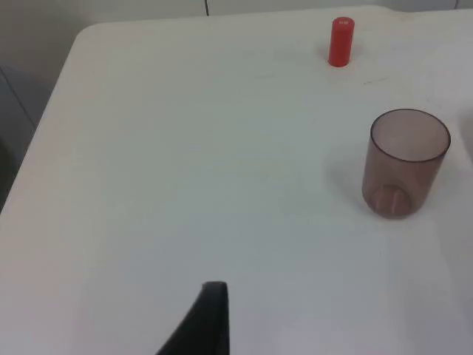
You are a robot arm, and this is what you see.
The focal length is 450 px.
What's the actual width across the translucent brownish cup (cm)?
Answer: Around 6.6 cm
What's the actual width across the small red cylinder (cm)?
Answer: Around 2.7 cm
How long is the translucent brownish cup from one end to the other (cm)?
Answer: Around 11.0 cm
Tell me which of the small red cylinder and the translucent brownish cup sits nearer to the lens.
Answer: The translucent brownish cup
